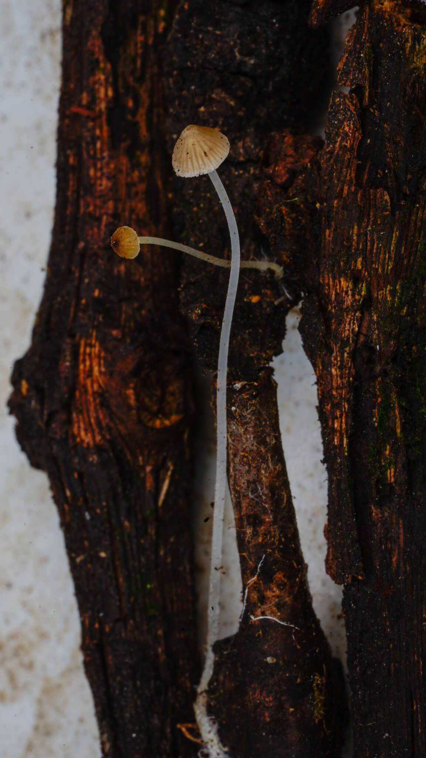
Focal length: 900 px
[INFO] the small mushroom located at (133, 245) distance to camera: 4.8 inches
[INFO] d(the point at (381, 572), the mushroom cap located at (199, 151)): 2.5 inches
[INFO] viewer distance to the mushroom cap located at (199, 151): 4.5 inches
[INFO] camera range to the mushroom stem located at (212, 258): 5.3 inches
